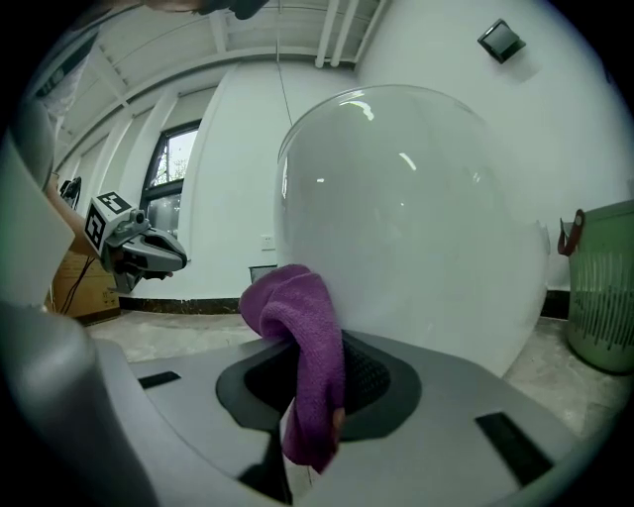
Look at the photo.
Q1. What's the distance from my viewpoint to the point at (192, 213)? Reply in plain English.
A1. Approximately 83.4 centimeters.

Q2. I want to know how far the point at (232, 125) is from the camera. Reply in plain English.
A2. About 91.0 centimeters from the camera.

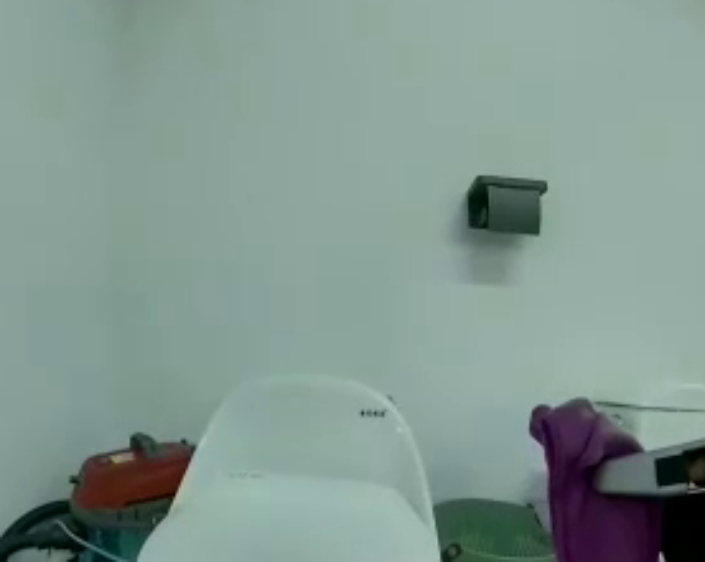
Q3. What's the distance from my viewpoint to the point at (179, 52)? Reply in plain English.
A3. Approximately 121.8 centimeters.

Q4. I want to know how far the point at (11, 400) is from the camera. Reply in plain English.
A4. About 60.5 centimeters from the camera.

